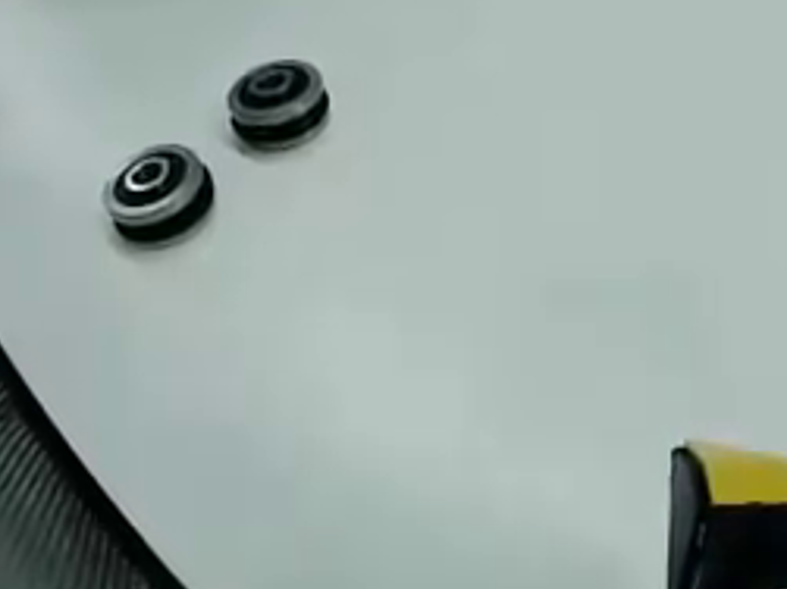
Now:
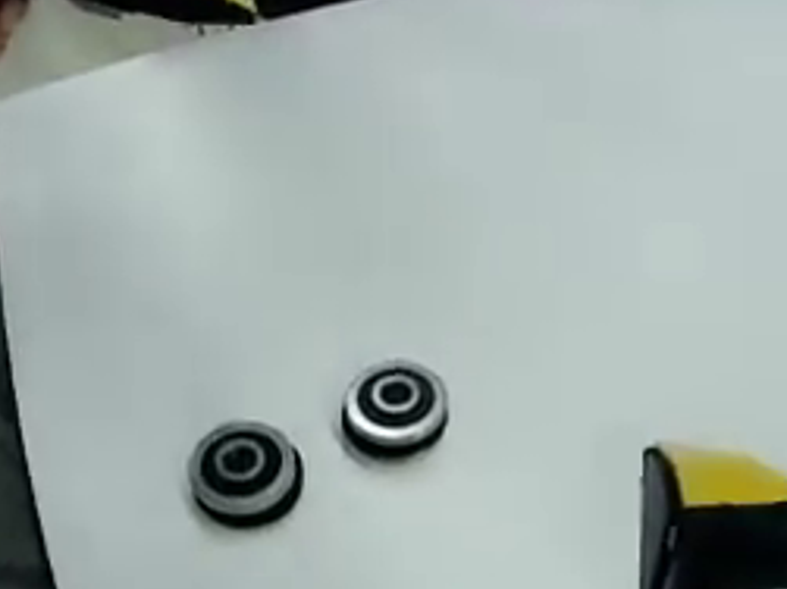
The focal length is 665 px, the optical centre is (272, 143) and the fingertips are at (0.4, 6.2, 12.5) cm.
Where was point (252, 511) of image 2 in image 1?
[169, 215]
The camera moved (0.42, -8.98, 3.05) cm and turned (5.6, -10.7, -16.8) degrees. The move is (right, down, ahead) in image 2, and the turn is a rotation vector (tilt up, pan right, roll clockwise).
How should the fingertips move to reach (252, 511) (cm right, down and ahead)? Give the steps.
In image 1: (169, 215)
Lens distortion: too large to triangulate
Depth ≈ 21.5 cm
Right of the camera ≈ -0.7 cm
Down from the camera ≈ 13.4 cm
Offset = (right, down, depth) − fingertips = (-0.7, 13.4, 21.5) − (0.4, 6.2, 12.5) = (-1.1, 7.2, 9.0) cm
Would closing now pinch that exact spot? no
